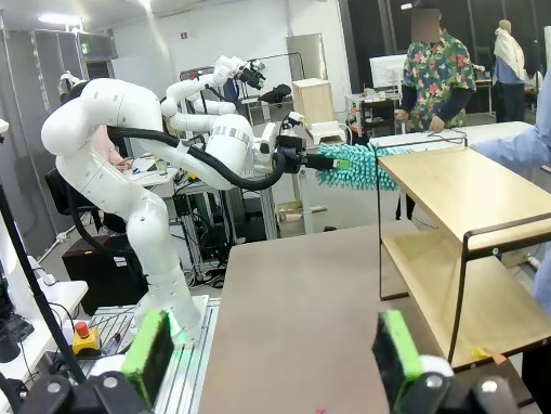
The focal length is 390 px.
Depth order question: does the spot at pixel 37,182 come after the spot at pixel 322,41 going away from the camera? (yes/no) no
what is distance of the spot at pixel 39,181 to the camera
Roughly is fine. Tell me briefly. Approximately 3.6 meters.
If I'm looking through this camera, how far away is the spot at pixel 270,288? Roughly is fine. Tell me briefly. Roughly 1.0 meters.
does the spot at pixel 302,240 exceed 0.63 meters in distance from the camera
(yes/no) yes
